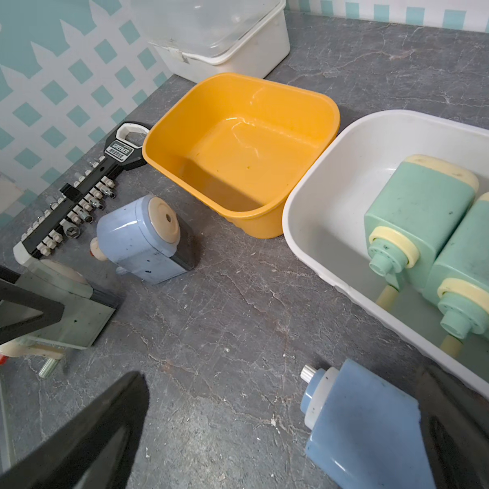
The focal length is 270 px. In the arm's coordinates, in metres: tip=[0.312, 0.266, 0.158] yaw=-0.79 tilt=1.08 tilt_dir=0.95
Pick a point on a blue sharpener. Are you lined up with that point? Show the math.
Blue sharpener: pixel (362, 426)
Going straight down, the gripper lands at: (317, 408)
Error right in the picture ≈ 0.023 m
Error up in the picture ≈ -0.008 m
Picture right, in the arm's axes = (cos(yaw), sin(yaw)) = (cos(-0.79), sin(-0.79)) = (0.704, -0.710)
Picture up, in the arm's axes = (-sin(yaw), cos(yaw)) = (0.710, 0.704)
Move = error right × picture right + error up × picture up = 0.023 × (0.704, -0.710) + (-0.008) × (0.710, 0.704) = (0.011, -0.022) m
Goal = tip + move = (0.312, 0.266) + (0.011, -0.022) = (0.323, 0.244) m
Distance to move = √(0.011² + (-0.022)²) = 0.025 m
Lined up (within 0.02 m)? 0.025 ≥ 0.02, so no
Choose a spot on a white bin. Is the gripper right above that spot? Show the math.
White bin: pixel (316, 237)
Going straight down, the gripper lands at: (317, 408)
Error right in the picture ≈ -0.003 m
Error up in the picture ≈ 0.151 m
Picture right, in the arm's axes = (cos(yaw), sin(yaw)) = (cos(-0.79), sin(-0.79)) = (0.704, -0.710)
Picture up, in the arm's axes = (-sin(yaw), cos(yaw)) = (0.710, 0.704)
Move = error right × picture right + error up × picture up = -0.003 × (0.704, -0.710) + 0.151 × (0.710, 0.704) = (0.105, 0.108) m
Goal = tip + move = (0.312, 0.266) + (0.105, 0.108) = (0.417, 0.374) m
Distance to move = √(0.105² + 0.108²) = 0.151 m
Lined up (within 0.02 m)? 0.151 ≥ 0.02, so no
